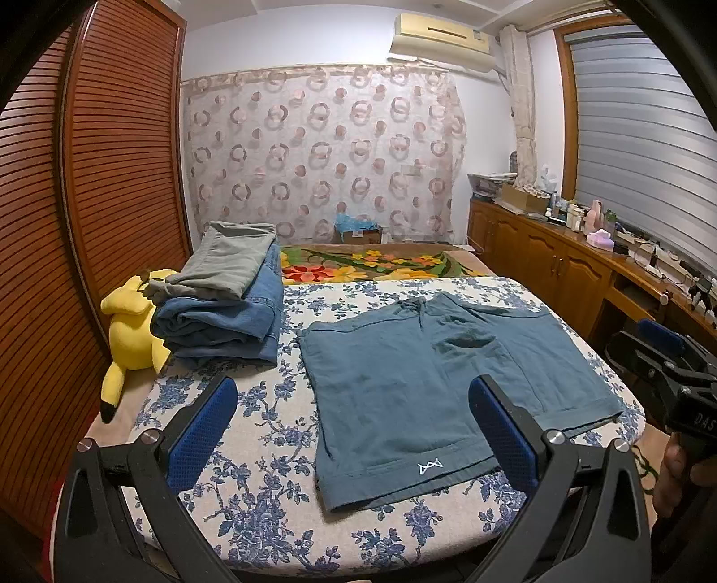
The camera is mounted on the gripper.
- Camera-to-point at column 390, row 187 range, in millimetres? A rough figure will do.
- 1953 mm
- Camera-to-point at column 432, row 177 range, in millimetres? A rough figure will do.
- 1932 mm
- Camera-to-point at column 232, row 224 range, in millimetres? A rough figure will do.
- 428 mm
